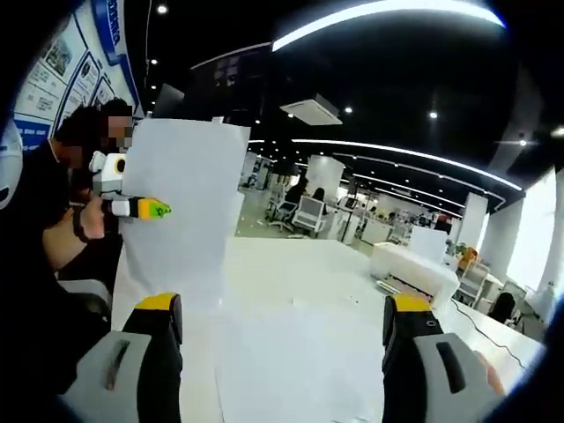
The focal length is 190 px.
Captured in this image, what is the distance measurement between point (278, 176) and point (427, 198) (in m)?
4.846

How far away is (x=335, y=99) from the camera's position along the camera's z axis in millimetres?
2805

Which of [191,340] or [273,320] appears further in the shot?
[273,320]

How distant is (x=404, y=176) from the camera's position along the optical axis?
4.800 m

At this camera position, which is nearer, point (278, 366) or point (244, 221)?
point (278, 366)

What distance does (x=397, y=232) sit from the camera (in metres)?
4.731

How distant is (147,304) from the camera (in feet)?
0.243

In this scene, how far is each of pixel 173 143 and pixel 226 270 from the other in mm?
366

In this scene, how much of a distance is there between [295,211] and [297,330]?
3.375m

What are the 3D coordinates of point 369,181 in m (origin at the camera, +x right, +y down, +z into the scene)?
(2.864, -1.051, 5.554)

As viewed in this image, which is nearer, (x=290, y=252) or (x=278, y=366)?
(x=278, y=366)

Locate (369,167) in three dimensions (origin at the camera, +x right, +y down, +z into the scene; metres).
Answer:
(2.820, -1.490, 5.399)

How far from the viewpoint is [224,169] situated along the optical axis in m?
0.214

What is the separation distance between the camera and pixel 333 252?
94.3cm

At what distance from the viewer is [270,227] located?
13.395ft

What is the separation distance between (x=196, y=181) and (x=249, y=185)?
538.8 centimetres

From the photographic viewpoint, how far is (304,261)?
0.714 m

